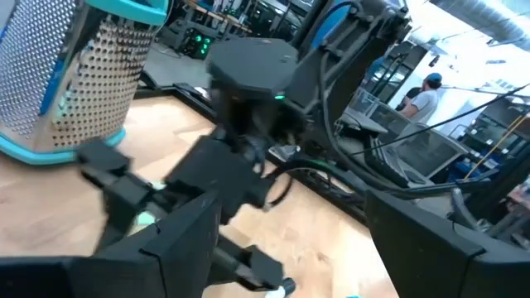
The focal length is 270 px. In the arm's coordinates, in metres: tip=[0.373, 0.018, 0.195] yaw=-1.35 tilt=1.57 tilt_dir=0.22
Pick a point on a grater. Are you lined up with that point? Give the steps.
Grater: pixel (76, 41)
Where the gripper would land, going straight down: below the picture
Offset right in the picture ~ -0.194 m
Offset up in the picture ~ 0.164 m
Picture right, in the arm's axes = (cos(yaw), sin(yaw)) = (cos(-1.35), sin(-1.35)) = (0.219, -0.976)
Picture up, in the arm's axes = (-sin(yaw), cos(yaw)) = (0.976, 0.219)
Move = offset right * picture right + offset up * picture up = -0.194 * (0.219, -0.976) + 0.164 * (0.976, 0.219) = (0.118, 0.225) m
New position = tip + move = (0.373, 0.018) + (0.118, 0.225) = (0.491, 0.243) m
Distance to move = sqrt(0.118**2 + 0.225**2) = 0.254 m
Lined up (within 0.02 m)? 0.254 >= 0.02, so no
